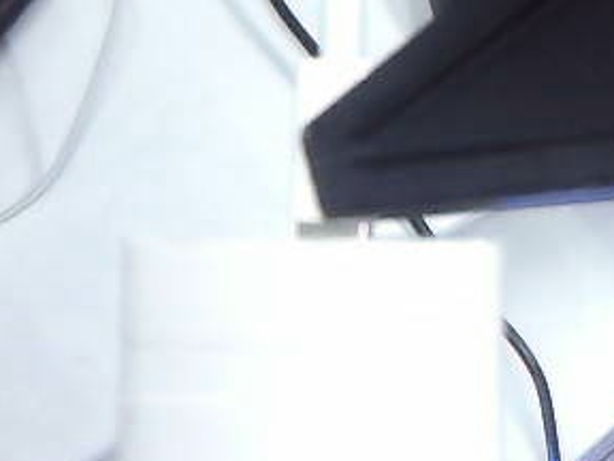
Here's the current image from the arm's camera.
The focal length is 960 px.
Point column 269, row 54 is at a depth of four hundred ninety-eight millimetres.
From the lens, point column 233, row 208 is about four hundred sixty-one millimetres away.
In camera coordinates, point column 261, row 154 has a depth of four hundred seventy-five millimetres.
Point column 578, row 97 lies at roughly ninety millimetres from the camera.
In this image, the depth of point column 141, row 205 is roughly four hundred fifty-two millimetres.
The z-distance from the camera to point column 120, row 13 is four hundred eighty-six millimetres.
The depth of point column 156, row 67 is four hundred eighty millimetres.
